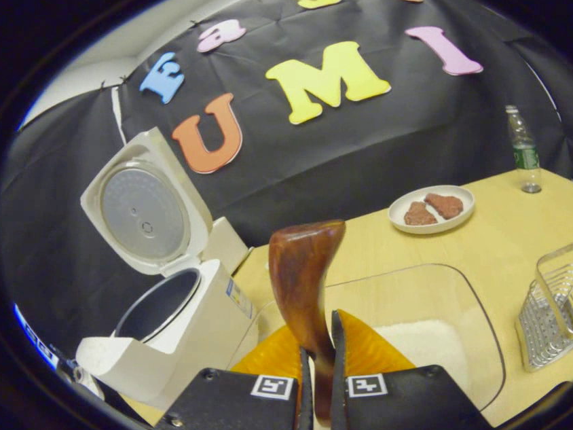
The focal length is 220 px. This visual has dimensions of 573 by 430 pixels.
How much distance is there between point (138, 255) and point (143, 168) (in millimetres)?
192

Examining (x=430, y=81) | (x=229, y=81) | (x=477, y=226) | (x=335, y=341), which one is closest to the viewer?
(x=335, y=341)

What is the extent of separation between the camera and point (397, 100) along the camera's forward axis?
1.713 ft

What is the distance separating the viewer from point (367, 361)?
0.236 feet

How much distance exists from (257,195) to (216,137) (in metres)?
0.29

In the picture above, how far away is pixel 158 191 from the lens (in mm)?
284

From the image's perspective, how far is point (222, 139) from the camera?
0.71 meters

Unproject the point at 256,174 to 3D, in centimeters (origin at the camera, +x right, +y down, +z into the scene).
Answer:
(-10.5, -15.5, 73.1)

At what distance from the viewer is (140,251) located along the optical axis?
34.1 centimetres

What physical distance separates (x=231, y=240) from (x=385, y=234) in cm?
46.9

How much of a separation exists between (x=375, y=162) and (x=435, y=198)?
0.772 feet

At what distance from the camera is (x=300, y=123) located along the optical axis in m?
0.65

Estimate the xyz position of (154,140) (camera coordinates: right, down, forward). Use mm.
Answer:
(-189, -120, 249)

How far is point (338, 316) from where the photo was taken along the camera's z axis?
4.85 inches

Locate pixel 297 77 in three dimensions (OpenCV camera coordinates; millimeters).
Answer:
(15, -523, 596)

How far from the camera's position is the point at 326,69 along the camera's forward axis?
1.840 ft

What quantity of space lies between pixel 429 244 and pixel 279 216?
0.52 m

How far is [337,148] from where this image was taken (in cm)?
64.1

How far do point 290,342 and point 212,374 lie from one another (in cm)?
5.1

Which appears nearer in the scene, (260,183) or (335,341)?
(335,341)

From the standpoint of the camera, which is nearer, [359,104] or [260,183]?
[359,104]

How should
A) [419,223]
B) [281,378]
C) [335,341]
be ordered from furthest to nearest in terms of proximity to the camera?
[419,223] > [335,341] > [281,378]
